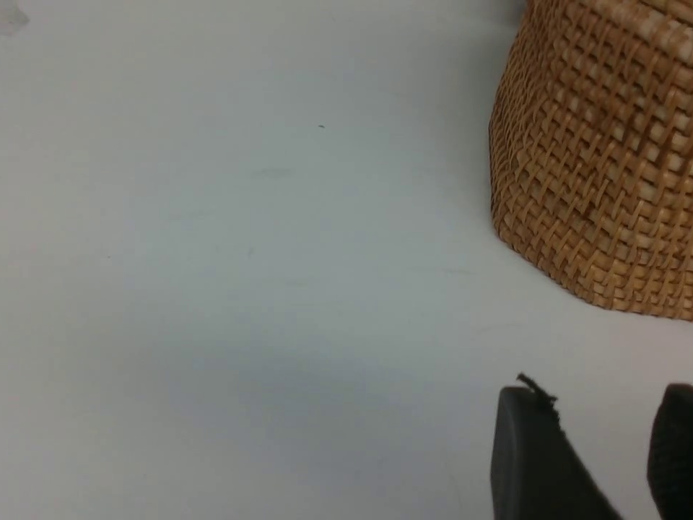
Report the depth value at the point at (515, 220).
Around 28.5 cm.

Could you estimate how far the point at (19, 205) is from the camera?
It's about 28.7 cm away.

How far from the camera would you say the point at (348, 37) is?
It's 42.7 cm away.

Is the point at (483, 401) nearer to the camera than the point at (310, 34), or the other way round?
The point at (483, 401) is the nearer one.

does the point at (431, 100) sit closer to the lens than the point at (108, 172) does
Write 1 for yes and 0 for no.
0

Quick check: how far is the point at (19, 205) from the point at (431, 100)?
Roughly 22.5 cm in a straight line.

